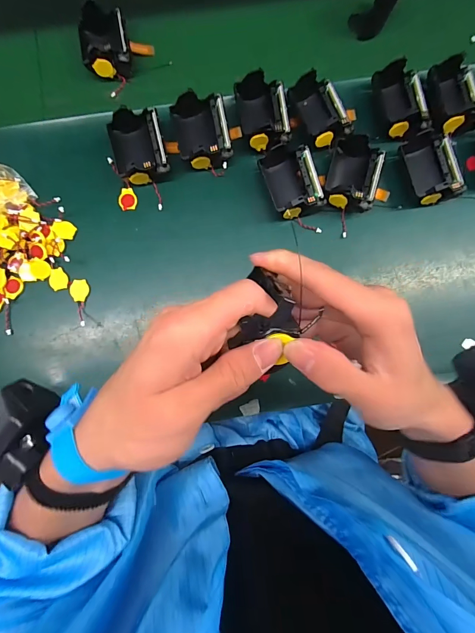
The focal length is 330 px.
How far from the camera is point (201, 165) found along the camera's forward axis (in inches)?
14.13

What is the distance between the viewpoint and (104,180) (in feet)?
1.20

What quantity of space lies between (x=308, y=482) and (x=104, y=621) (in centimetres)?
17.6

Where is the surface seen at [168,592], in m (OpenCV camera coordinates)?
(-0.043, 0.169, 0.212)

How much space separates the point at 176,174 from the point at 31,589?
37.6 cm

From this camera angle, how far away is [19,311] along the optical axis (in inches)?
14.07

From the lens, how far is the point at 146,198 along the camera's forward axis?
0.37m

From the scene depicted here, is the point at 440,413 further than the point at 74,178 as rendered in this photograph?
No

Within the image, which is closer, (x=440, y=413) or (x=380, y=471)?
(x=440, y=413)

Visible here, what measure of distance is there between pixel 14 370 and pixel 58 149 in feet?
0.81

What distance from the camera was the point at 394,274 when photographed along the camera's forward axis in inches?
14.83

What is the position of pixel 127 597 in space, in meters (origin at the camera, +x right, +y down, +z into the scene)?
(-0.078, 0.198, 0.243)

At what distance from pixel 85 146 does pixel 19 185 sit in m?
0.08

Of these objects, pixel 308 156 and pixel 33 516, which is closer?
pixel 33 516

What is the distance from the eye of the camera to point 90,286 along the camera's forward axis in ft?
1.19

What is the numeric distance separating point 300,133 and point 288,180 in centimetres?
5.3

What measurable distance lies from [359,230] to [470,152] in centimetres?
16.1

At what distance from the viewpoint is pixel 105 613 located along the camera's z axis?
0.712ft

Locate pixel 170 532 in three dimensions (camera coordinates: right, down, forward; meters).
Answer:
(-0.060, 0.193, 0.307)

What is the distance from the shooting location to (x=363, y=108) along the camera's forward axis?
37.9 centimetres

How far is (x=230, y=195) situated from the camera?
36.8 centimetres
